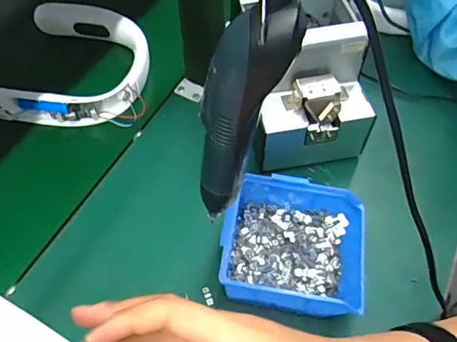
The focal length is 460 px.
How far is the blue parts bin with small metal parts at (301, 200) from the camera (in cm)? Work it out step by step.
Opposite edges: (219, 243), (365, 243)
True size ≈ 14.7 cm
Size in pixels = 365 - 219 = 146 px
Distance = focal length · true size / size in pixels = 460 · 14.7 / 146 = 46.3 cm
